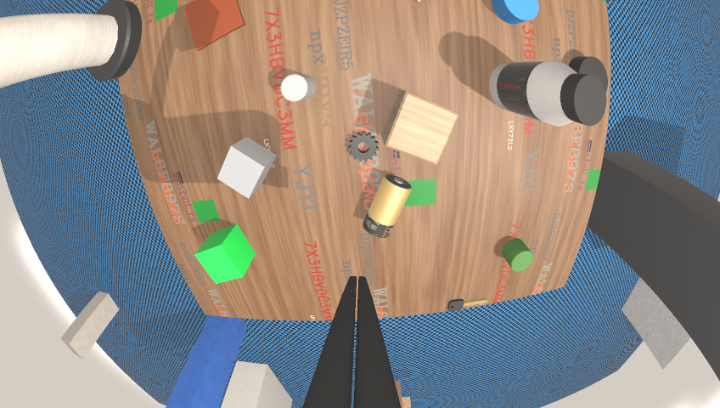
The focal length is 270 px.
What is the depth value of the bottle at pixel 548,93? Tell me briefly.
It's roughly 124 millimetres from the lens.
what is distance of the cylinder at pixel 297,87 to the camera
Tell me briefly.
Somewhere near 167 millimetres.
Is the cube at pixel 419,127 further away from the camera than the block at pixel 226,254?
No.
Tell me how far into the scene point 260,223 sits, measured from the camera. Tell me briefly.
Its depth is about 258 millimetres.
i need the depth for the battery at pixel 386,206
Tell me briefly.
I'd say 219 millimetres.
